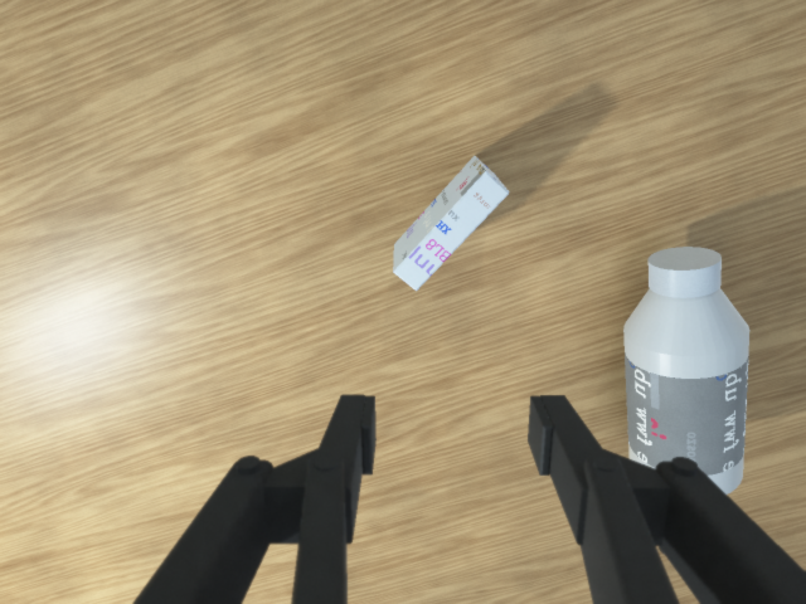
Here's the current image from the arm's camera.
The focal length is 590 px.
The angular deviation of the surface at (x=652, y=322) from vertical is 23 degrees.
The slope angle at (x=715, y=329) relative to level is 33 degrees.
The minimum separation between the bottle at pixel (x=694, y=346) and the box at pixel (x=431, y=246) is 7.8 centimeters.
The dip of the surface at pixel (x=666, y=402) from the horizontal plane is 39 degrees.
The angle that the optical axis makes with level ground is 68 degrees.
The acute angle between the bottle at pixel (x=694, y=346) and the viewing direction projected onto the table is 10 degrees.
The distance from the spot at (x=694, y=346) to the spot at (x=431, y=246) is 12.3 centimeters.
